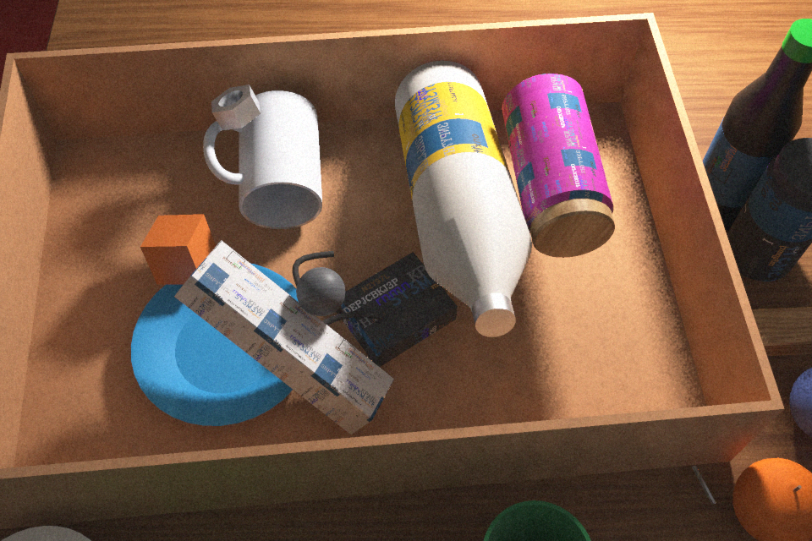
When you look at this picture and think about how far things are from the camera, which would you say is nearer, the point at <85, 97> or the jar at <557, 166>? the jar at <557, 166>
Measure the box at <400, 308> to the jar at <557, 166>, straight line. 18.5cm
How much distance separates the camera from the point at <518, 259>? 67.5cm
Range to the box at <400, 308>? 77.3cm
